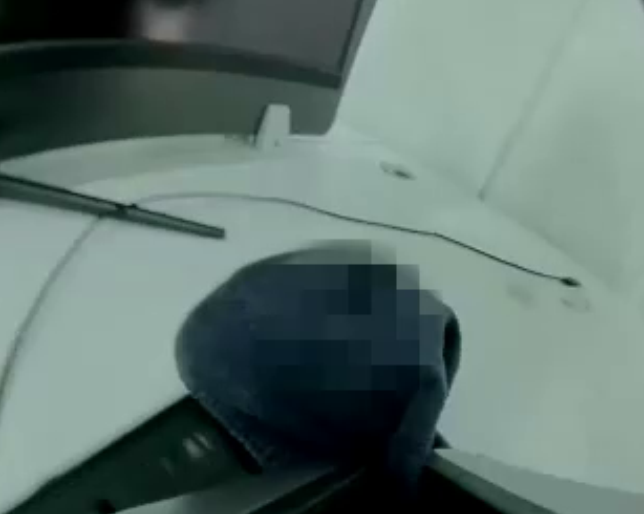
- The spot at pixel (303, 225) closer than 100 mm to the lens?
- no
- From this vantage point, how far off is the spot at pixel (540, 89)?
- 429 mm
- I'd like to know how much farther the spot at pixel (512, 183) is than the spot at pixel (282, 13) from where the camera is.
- 277 mm
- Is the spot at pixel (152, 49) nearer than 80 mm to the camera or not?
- no
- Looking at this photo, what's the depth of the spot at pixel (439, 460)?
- 77 mm
